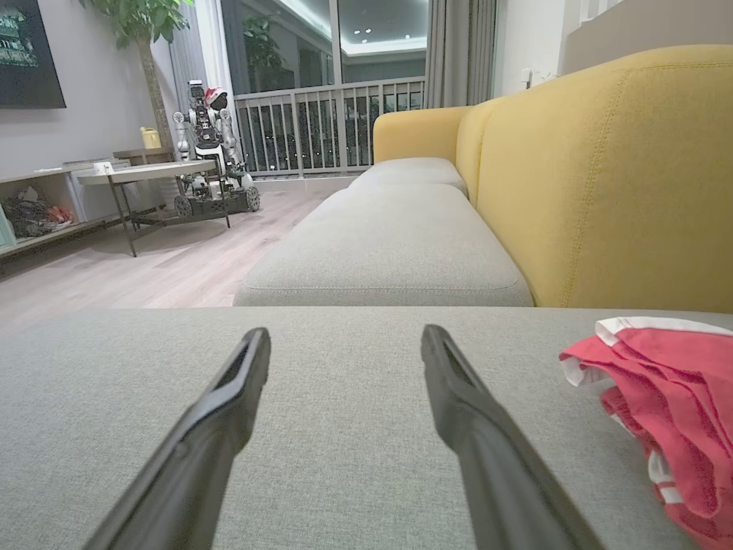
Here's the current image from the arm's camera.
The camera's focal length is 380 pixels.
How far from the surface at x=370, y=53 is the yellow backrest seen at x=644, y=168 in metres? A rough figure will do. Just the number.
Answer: 3.4
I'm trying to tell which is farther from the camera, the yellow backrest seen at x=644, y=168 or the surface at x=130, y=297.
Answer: surface at x=130, y=297
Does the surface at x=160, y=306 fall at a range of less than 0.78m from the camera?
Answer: no
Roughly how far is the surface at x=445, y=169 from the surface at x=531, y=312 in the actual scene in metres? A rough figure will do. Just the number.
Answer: 1.6
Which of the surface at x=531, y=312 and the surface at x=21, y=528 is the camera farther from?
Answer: surface at x=531, y=312
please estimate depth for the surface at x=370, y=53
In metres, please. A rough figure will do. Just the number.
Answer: 3.4
